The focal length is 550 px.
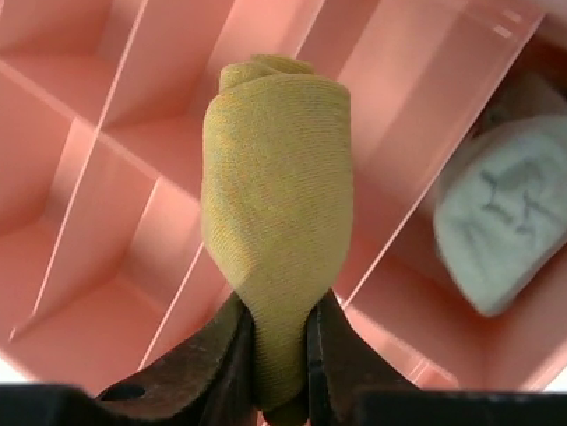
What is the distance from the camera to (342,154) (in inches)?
4.83

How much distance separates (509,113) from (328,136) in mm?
100

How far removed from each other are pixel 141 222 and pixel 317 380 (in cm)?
23.7

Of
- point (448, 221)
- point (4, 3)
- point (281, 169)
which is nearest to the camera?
point (281, 169)

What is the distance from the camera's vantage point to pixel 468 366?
0.200 metres

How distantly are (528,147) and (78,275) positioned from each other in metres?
0.215

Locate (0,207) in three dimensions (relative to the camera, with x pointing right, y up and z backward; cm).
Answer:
(-14.7, 0.3, -29.0)

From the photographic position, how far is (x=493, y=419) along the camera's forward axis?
3.2cm

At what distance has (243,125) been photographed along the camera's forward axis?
11.7 cm

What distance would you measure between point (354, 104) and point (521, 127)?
0.276 ft

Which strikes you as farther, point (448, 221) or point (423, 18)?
point (423, 18)

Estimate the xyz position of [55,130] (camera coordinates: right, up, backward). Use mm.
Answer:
(-118, 43, -289)

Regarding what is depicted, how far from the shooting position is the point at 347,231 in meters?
0.126

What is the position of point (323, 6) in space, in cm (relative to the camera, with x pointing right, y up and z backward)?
(1.3, 6.8, -18.1)

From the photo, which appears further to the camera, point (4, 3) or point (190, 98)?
point (190, 98)

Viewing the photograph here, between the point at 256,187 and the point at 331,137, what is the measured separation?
2.0 centimetres

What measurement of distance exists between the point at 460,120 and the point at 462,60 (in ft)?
0.079

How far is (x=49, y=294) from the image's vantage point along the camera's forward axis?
263 millimetres

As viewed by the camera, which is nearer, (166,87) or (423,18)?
(423,18)

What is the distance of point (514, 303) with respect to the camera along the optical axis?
21.0cm

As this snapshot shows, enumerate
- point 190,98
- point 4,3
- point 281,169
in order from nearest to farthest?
point 281,169, point 4,3, point 190,98

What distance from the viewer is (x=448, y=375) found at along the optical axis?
0.628 feet

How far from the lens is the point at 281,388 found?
120mm
